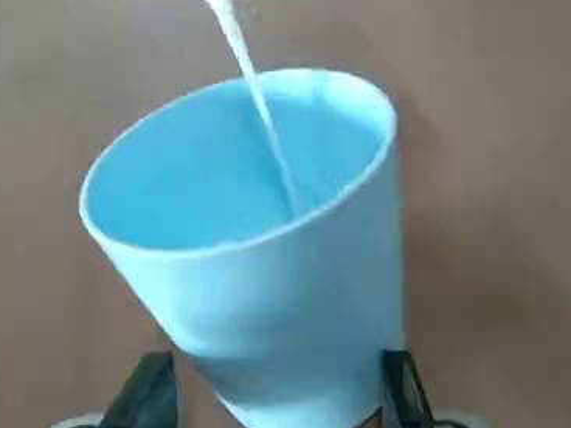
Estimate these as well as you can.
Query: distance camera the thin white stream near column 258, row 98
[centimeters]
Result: 16.3
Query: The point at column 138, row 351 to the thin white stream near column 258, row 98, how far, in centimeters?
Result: 10.6
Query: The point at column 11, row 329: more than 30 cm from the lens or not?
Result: no
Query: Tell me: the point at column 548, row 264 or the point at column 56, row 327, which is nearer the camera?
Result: point at column 548, row 264
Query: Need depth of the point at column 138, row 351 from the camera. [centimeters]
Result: 21.7
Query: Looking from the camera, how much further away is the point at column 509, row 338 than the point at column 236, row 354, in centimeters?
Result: 4.3
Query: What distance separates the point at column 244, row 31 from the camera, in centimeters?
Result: 45.1
